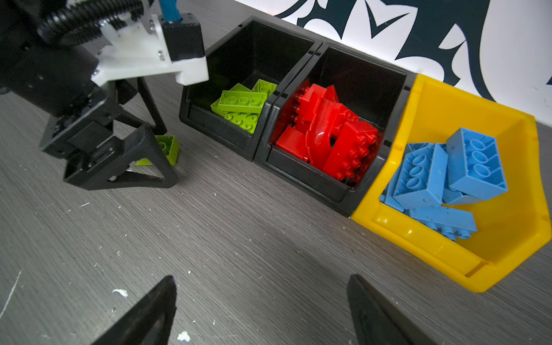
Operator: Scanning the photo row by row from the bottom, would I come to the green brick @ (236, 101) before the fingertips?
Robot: no
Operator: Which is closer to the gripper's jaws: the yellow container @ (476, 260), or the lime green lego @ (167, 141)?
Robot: yellow container
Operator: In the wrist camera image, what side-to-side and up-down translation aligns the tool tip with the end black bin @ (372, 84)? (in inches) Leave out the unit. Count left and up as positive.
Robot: (-5.5, 2.8)
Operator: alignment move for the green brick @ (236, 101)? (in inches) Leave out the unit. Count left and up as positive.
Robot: (1.7, 2.1)
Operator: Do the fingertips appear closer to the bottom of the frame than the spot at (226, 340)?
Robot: no
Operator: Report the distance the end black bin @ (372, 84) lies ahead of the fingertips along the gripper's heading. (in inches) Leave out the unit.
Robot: 8.7
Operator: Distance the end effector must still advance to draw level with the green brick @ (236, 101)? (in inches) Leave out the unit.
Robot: 8.4
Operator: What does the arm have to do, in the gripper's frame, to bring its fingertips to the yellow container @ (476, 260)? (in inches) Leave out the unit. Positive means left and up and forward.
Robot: (-6.9, -1.8, 2.1)
